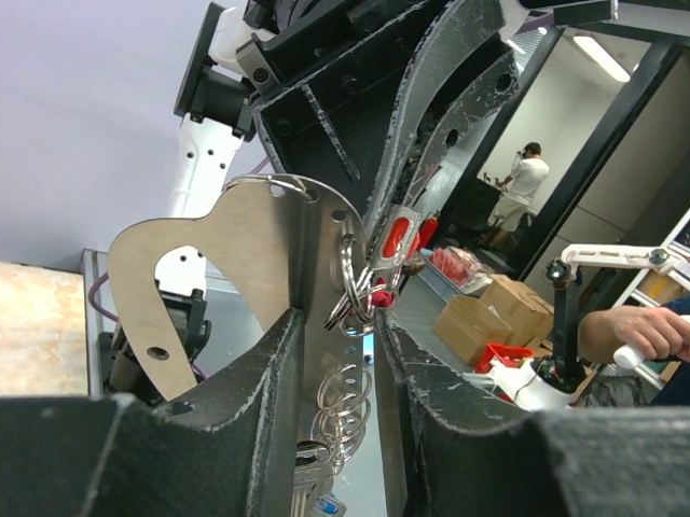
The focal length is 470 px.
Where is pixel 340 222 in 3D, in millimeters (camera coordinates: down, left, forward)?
(-10, 1, 136)

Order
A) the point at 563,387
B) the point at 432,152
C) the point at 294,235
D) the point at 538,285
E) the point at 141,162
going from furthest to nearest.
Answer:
the point at 538,285 → the point at 563,387 → the point at 141,162 → the point at 432,152 → the point at 294,235

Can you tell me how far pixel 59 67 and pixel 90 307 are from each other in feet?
1.048

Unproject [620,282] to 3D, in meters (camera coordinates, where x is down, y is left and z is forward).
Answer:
(0.202, -2.295, 3.892)

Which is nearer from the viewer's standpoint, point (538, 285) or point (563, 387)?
point (563, 387)

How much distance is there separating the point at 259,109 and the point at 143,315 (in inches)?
3.51

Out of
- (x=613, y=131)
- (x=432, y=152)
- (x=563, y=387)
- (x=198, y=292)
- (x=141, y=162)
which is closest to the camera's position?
(x=432, y=152)

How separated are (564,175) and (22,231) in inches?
171.54

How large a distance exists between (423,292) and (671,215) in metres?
2.119

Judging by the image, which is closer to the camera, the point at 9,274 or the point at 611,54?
the point at 9,274

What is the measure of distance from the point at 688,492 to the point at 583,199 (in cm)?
465.9

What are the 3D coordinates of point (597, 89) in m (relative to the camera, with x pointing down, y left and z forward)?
(-1.475, -2.208, 4.070)

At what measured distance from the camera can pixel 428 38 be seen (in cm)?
16.1

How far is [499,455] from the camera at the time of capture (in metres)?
0.040

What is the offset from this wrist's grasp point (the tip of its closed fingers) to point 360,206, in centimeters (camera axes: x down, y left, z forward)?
(-3.6, -0.7, 0.2)

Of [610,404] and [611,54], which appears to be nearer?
[610,404]

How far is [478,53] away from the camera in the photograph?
0.182 meters

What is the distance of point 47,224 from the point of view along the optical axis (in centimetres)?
68.8

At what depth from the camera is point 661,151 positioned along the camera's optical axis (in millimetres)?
3925

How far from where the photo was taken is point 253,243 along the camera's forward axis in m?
0.130

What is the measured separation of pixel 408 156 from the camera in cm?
17.0

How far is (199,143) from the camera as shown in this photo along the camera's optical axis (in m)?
0.495

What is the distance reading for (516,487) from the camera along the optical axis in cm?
3.6

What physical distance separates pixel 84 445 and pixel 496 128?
4.844m

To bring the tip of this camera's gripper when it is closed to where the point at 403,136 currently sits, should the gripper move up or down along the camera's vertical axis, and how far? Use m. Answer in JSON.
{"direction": "up", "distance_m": 0.061}

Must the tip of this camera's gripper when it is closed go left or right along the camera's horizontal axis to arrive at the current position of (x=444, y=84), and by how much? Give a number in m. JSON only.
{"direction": "right", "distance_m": 0.041}

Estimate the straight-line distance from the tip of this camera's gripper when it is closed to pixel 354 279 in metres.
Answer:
0.019
